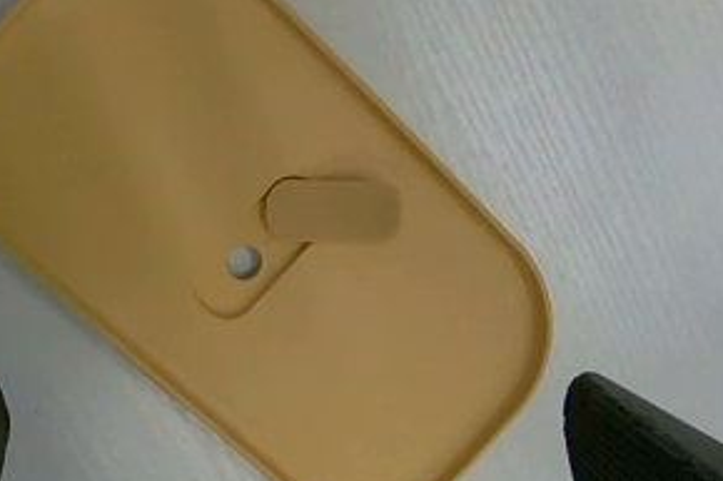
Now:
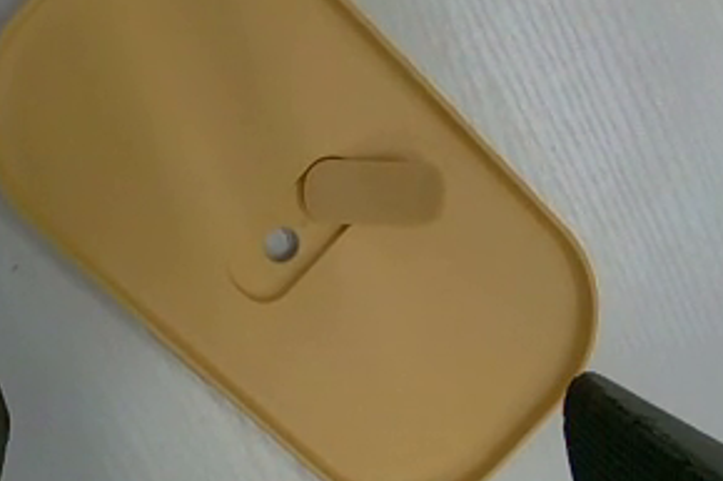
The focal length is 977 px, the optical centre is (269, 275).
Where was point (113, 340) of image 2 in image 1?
[81, 357]
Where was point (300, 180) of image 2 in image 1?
[262, 200]
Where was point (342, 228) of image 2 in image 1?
[304, 245]
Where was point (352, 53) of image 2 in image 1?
[312, 77]
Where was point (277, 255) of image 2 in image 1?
[241, 273]
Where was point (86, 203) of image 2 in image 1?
[53, 223]
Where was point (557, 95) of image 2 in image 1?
[509, 117]
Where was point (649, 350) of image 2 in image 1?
[602, 362]
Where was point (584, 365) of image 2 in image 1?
[540, 377]
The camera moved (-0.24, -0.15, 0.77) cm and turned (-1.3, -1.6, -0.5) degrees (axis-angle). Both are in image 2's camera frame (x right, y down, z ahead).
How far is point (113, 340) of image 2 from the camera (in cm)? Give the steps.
Same point in image 1: (81, 357)
Lens distortion: small
Corrected for the turn = (81, 357) rotated by (1.3, 1.6, 0.5) degrees = (109, 333)
Shift in y = 333 − 340 = -7 px, too small to triangulate
Depth ≈ 27.5 cm
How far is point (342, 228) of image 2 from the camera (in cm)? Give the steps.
Same point in image 1: (304, 245)
Lens distortion: small
Corrected for the turn = (304, 245) rotated by (1.3, 1.6, 0.5) degrees = (332, 223)
Shift in x = 332 − 342 = -10 px
Pixels from centre = 332 − 269 = 63 px
Depth = (focal length × move right − pixels from centre × move ahead) ÷ shift = (977 × (-0.24) − 63 × 0.77) ÷ (-10) = (-234.48 − 48.51) ÷ (-10) = -282.99 ÷ (-10) = 28.3 cm
